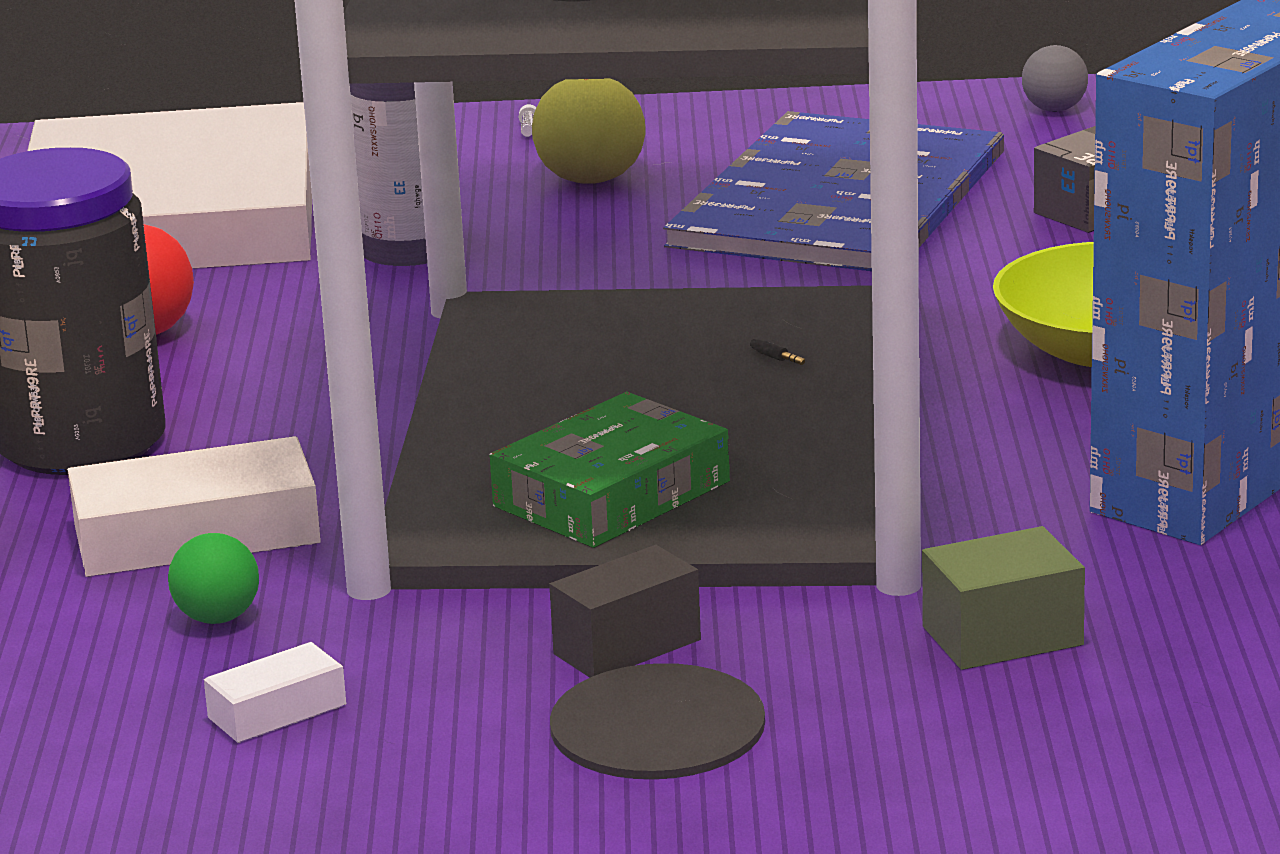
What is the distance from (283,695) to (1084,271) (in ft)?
1.83

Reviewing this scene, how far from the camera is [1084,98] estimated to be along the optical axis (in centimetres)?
206.8

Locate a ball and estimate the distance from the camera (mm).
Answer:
[1054,78], 2023 mm

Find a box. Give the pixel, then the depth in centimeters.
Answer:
(609, 468), 153.0 centimeters

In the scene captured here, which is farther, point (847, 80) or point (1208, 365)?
point (847, 80)

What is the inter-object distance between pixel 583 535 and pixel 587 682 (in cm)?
11.4

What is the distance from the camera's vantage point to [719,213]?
188.7cm

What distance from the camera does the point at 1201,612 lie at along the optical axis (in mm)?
1466

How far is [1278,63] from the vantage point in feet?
4.82

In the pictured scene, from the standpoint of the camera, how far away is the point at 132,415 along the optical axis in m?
1.64

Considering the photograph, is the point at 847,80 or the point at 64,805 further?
the point at 847,80

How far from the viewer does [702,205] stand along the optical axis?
1899 mm

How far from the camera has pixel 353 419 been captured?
57.96 inches

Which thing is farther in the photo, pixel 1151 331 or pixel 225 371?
pixel 225 371

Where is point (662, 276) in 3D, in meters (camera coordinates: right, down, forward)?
(0.012, -0.082, 1.838)

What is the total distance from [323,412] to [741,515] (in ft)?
0.85

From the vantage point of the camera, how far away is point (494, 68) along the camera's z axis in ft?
4.63

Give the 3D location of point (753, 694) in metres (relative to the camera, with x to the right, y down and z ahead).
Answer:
(0.047, 0.111, 1.409)

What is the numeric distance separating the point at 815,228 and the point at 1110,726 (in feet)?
1.77
